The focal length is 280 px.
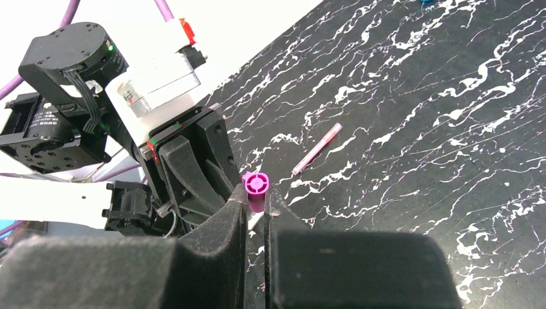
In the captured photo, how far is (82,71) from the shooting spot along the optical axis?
20.6cm

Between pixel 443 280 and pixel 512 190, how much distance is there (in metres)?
0.432

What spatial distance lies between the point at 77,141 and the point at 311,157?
1.119ft

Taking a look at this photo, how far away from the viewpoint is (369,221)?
16.18 inches

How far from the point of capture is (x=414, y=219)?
0.387m

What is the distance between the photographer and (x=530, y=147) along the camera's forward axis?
1.197 ft

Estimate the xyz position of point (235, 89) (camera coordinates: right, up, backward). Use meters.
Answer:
(-0.089, 0.160, -0.661)

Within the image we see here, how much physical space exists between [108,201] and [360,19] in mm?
592

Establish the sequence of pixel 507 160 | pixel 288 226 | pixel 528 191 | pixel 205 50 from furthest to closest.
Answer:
pixel 205 50
pixel 507 160
pixel 528 191
pixel 288 226

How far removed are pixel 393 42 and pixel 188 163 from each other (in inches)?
19.00

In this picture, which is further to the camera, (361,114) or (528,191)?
(361,114)

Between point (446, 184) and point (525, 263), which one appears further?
point (446, 184)

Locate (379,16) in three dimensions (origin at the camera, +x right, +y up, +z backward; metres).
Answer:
(0.218, 0.290, -0.569)

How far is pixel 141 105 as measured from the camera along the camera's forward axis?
17.1 cm

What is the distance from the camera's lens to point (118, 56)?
0.226 m

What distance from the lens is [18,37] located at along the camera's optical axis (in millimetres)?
494

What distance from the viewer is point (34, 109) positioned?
0.887 feet

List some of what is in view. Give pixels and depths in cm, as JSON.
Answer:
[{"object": "slim pink-purple pen", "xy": [317, 150], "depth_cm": 49.1}, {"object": "magenta cap", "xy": [255, 184], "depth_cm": 13.5}]
